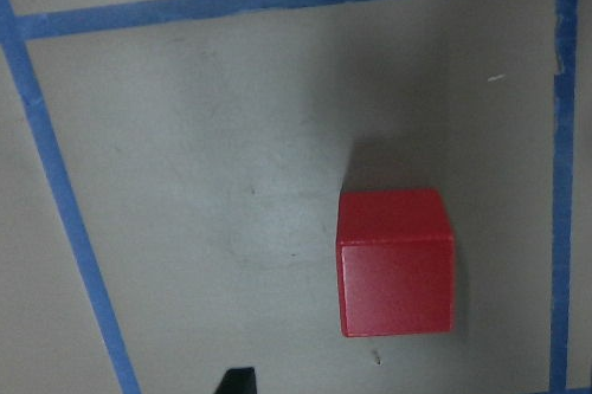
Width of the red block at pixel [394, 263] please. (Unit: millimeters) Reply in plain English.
The breadth of the red block at pixel [394, 263] is about 48 millimeters.
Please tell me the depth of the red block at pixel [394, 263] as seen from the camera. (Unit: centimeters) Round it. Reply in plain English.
The distance between the lens and the red block at pixel [394, 263] is 22 centimeters.
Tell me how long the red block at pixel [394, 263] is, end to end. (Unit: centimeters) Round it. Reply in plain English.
Taking its longest dimension, the red block at pixel [394, 263] measures about 7 centimeters.
